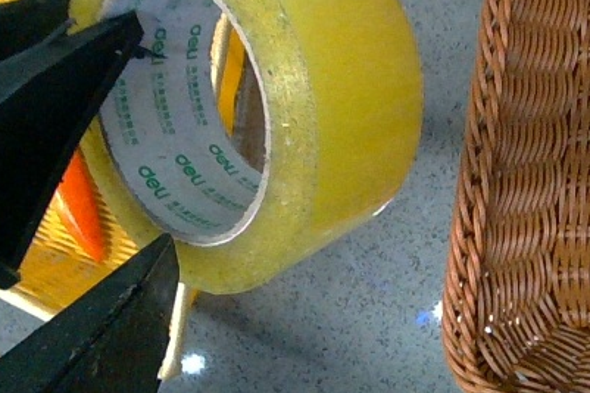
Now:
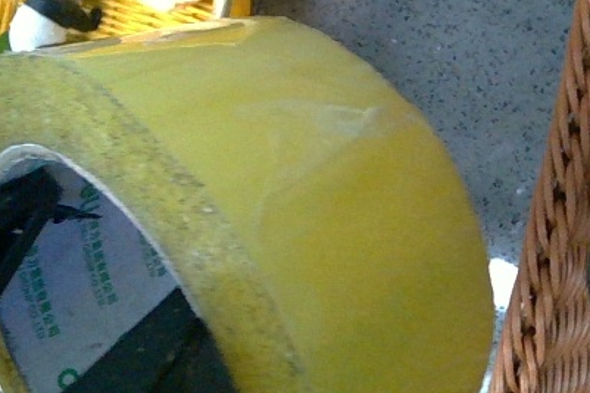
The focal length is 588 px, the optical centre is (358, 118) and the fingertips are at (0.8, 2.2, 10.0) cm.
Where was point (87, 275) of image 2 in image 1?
[155, 111]
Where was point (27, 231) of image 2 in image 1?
[123, 55]
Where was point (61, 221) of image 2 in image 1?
[141, 58]
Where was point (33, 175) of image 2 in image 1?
[127, 15]
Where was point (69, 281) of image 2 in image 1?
[144, 112]
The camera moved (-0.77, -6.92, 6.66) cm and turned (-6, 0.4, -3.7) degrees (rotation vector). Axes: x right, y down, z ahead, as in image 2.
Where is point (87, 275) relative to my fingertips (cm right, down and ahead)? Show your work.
In image 1: (155, 111)
Lens distortion: small
Without the rotation = (155, 111) rotated by (6, -0.4, 3.7) degrees = (152, 36)
Disparity in y = 36 - 275 = -239 px
Pixels from centre = 36 - 118 = -82 px
Depth = (focal length * move down - pixels from centre * move ahead) / disparity = (588 * (-6.92) - (-82) * 6.66) / (-239) = (-4068.96 - (-546.12)) / (-239) = -3522.84 / (-239) = 14.7 cm
Right of the camera = (x - centre x) * depth / focal length = (87 - 358) * 14.7 / 588 = -6.8 cm
Down from the camera = (y - centre y) * depth / focal length = (275 - 118) * 14.7 / 588 = 3.9 cm
From the fingertips = (right, down, depth) - fingertips = (-6.8, 3.9, 14.7) - (0.8, 2.2, 10.0) = (-7.6, 1.7, 4.7) cm
Would closing now pinch that exact spot? no
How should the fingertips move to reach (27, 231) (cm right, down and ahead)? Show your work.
In image 1: (123, 55)
Lens distortion: small
Without the rotation = (123, 55) rotated by (6, -0.4, 3.7) degrees = (121, -24)
Disparity in y = -24 - 231 = -255 px
Pixels from centre = -24 - 118 = -142 px
Depth = (focal length * move down - pixels from centre * move ahead) / disparity = (588 * (-6.92) - (-142) * 6.66) / (-255) = (-4068.96 - (-945.72)) / (-255) = -3123.24 / (-255) = 12.2 cm
Right of the camera = (x - centre x) * depth / focal length = (27 - 358) * 12.2 / 588 = -6.9 cm
Down from the camera = (y - centre y) * depth / focal length = (231 - 118) * 12.2 / 588 = 2.3 cm
From the fingertips = (right, down, depth) - fingertips = (-6.9, 2.3, 12.2) - (0.8, 2.2, 10.0) = (-7.7, 0.1, 2.2) cm
Would closing now pinch that exact spot? no
